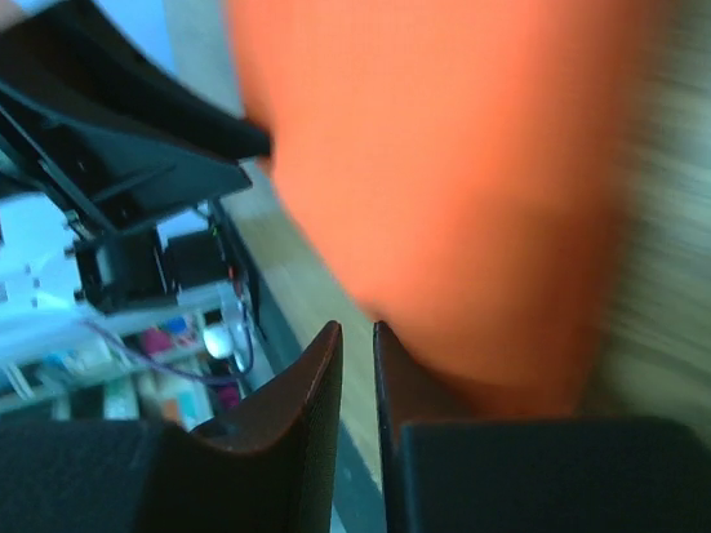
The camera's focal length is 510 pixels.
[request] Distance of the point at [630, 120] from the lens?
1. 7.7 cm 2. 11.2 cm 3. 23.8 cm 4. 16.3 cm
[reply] 1
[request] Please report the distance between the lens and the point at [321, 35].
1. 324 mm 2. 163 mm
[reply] 2
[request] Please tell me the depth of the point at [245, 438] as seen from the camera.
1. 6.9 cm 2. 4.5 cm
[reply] 1
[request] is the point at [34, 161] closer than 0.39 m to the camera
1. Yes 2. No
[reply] 1
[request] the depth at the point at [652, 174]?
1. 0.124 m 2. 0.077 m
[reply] 2
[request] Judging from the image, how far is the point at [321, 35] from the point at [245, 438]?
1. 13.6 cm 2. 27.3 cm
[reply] 1
